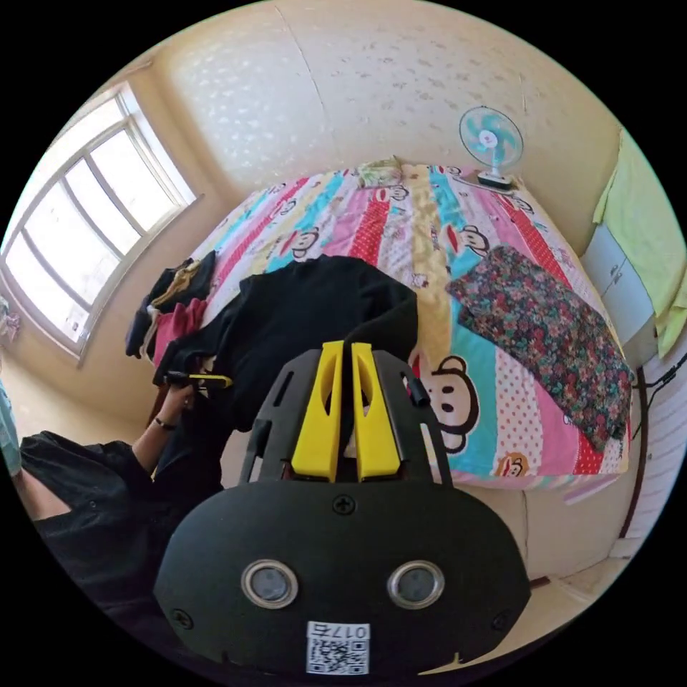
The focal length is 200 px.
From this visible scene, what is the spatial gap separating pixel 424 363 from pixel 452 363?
0.063 metres

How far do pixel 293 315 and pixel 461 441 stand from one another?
1.627 feet

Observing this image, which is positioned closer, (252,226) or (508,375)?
(508,375)

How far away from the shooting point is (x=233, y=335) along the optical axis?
21.20 inches

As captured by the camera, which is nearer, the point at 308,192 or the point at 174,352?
the point at 174,352

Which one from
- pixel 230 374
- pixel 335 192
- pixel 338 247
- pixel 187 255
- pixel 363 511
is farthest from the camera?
pixel 187 255

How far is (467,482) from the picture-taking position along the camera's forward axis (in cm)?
29.0

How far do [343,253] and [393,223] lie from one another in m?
0.247

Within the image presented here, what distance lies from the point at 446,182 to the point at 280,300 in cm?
111.4

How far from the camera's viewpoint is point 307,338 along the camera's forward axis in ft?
1.585

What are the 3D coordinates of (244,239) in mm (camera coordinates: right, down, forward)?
(-547, -611, 925)

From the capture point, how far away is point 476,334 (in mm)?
412

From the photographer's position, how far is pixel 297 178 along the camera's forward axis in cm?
127.8

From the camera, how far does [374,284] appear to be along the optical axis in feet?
1.655

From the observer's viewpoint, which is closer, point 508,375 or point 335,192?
point 508,375

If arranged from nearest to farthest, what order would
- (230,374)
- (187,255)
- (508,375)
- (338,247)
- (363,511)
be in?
(363,511), (508,375), (230,374), (338,247), (187,255)

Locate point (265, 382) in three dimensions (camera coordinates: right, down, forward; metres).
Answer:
(-0.191, 0.076, 0.459)

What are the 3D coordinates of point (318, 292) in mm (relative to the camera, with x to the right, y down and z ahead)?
(-74, -166, 552)

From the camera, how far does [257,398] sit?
0.450 m

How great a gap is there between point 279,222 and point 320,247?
16.83 inches

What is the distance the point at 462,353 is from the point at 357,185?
1116 millimetres

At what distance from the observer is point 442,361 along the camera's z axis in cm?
41.1

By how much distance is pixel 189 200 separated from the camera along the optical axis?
124.9 cm
